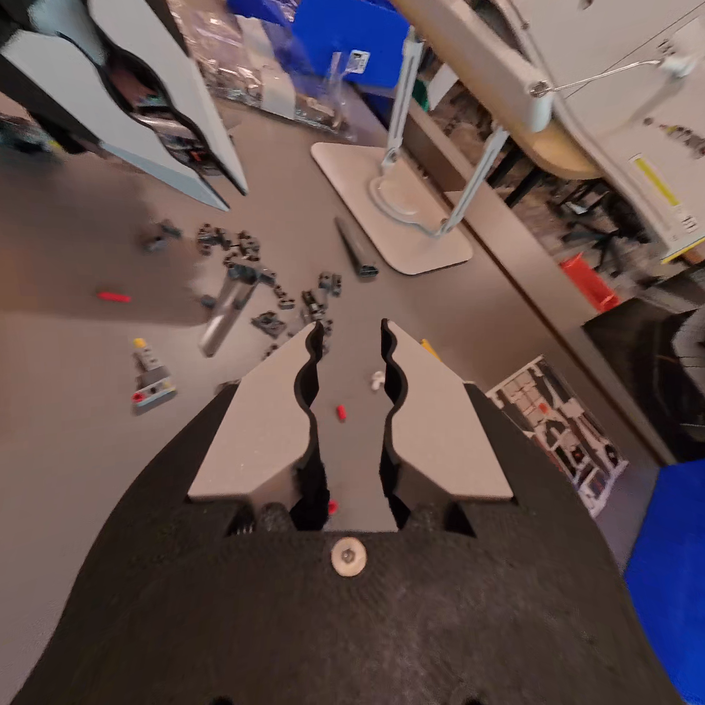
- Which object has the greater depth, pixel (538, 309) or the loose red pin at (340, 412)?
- Pixel (538, 309)
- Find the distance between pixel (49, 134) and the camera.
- ~170 mm
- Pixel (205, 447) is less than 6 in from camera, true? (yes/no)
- Yes
